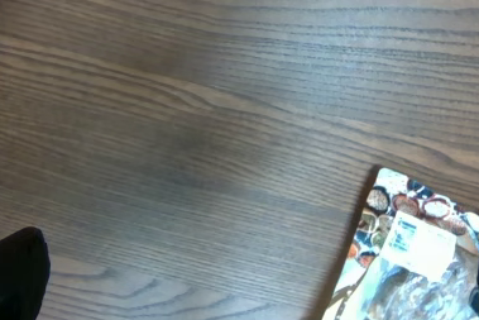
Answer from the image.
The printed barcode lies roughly 28 cm from the fingertips.
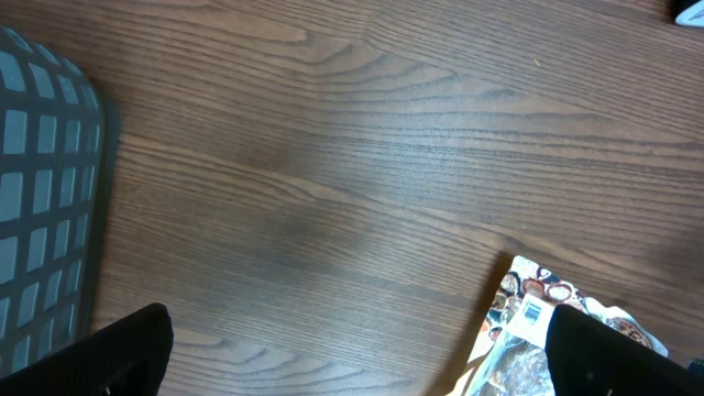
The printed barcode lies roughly 30 cm from the fingertips.
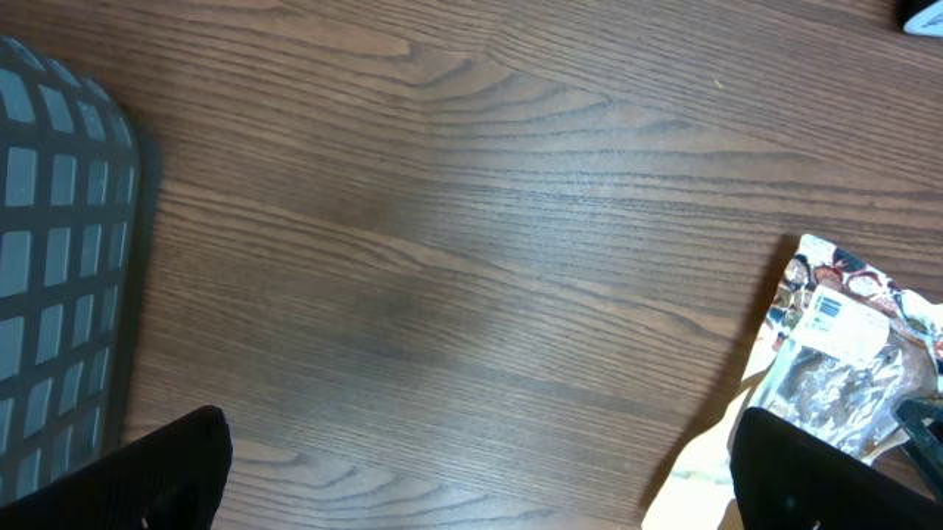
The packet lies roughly 36 cm from the fingertips.
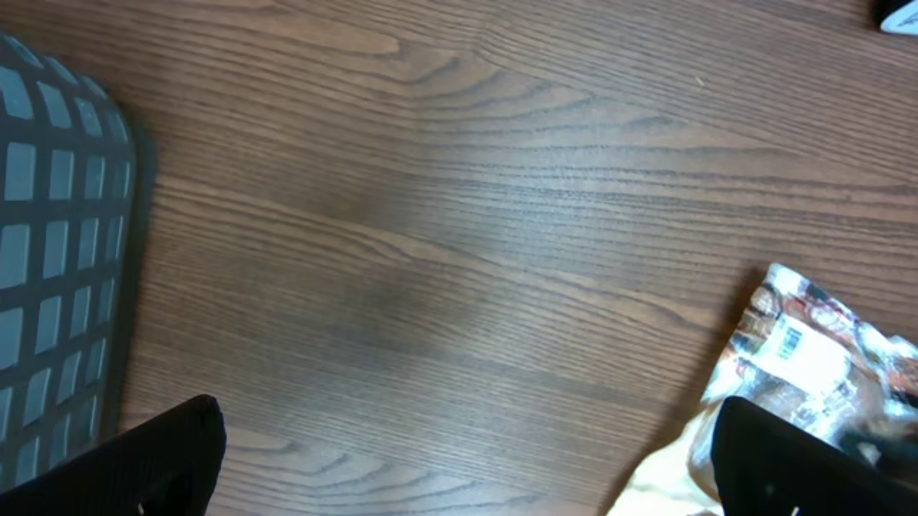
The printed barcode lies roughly 34 cm from the fingertips.
